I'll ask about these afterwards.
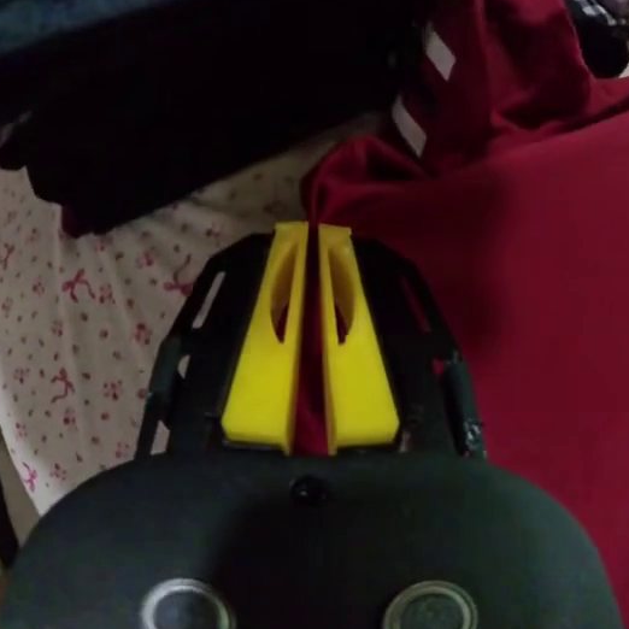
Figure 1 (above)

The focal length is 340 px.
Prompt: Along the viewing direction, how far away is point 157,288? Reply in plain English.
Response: Roughly 207mm from the viewpoint.

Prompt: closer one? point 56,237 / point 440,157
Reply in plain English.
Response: It's point 440,157.

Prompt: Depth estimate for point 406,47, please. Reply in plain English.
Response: Looks like 159mm.

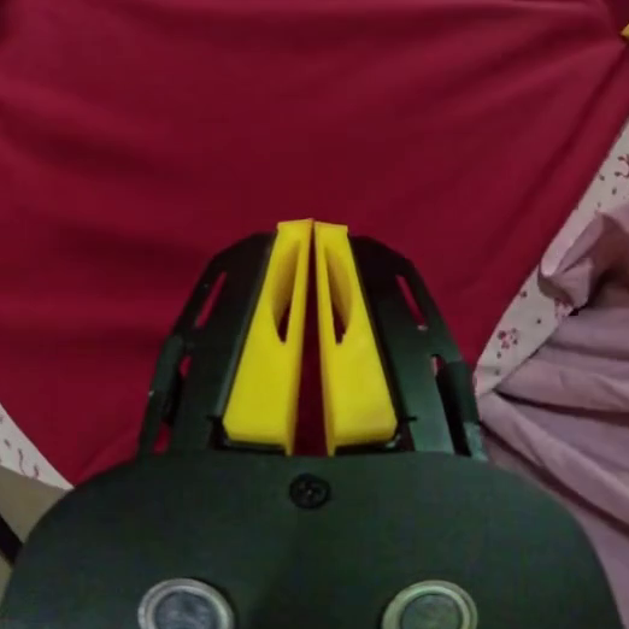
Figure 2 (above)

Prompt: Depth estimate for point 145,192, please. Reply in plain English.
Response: Estimated at 149mm.

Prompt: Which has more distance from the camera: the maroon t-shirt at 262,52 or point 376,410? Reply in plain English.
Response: The maroon t-shirt at 262,52 lies farther out.

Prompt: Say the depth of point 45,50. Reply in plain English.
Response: 134mm from the camera.

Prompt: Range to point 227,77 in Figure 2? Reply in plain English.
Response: About 145mm from the camera.

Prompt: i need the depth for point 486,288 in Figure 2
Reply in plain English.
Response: I'd say 166mm.

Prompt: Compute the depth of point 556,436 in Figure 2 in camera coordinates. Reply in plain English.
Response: Roughly 143mm.

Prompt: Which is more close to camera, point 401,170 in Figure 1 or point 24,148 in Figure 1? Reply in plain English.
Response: Point 24,148 in Figure 1 is nearer.

